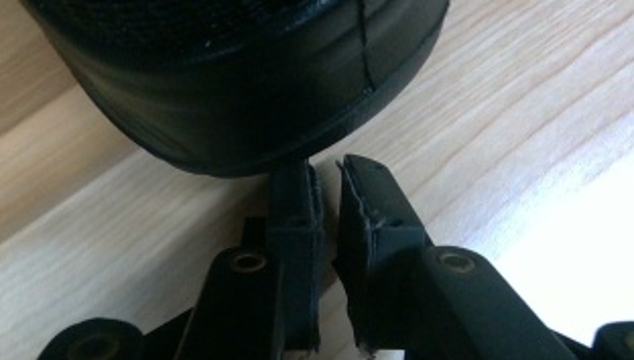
Input: Depth-wise, the spot at pixel 437,279 or the spot at pixel 549,277: which comes first?
Output: The spot at pixel 437,279
Input: Where along the depth axis is the black shoe near 230,47, counting from the camera in inches?
Output: Roughly 2.4 in
Input: Measure the black shoe near 230,47 to the spot at pixel 226,210, straight line. Answer in inches.
Output: Roughly 2.3 in
Input: Distance of the spot at pixel 500,121 from the lens in inches?
Output: Roughly 4.6 in
